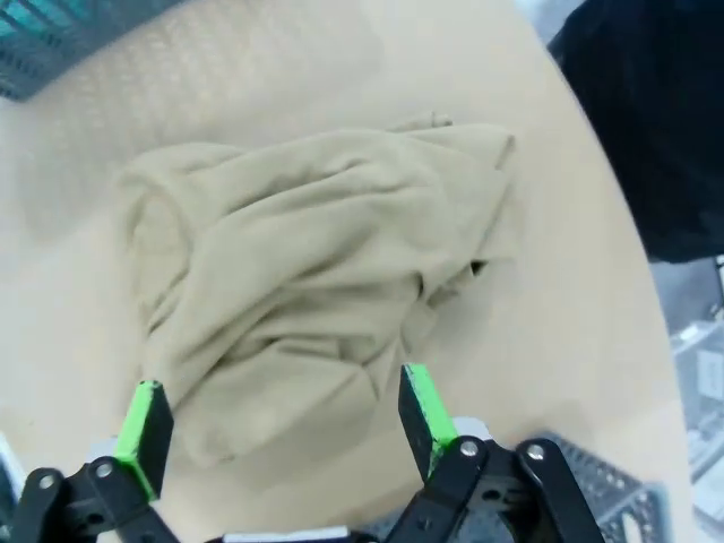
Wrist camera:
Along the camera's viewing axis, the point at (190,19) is 10.3 inches out.
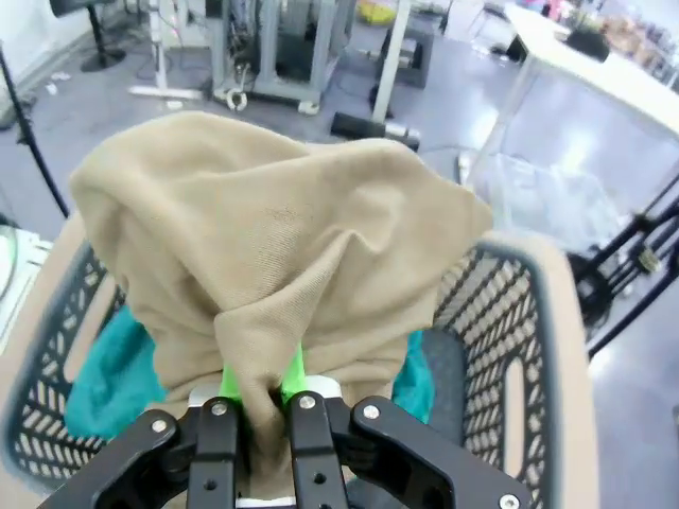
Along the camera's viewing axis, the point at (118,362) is 8.5 inches out.
